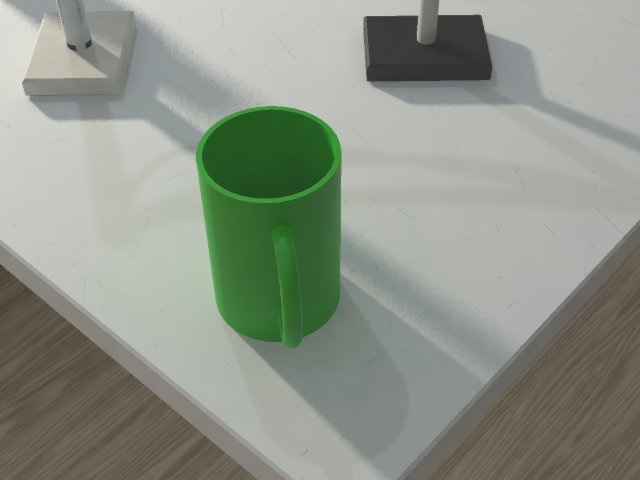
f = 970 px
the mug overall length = 12.9 centimetres
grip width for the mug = 7.0 centimetres
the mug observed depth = 47.0 centimetres
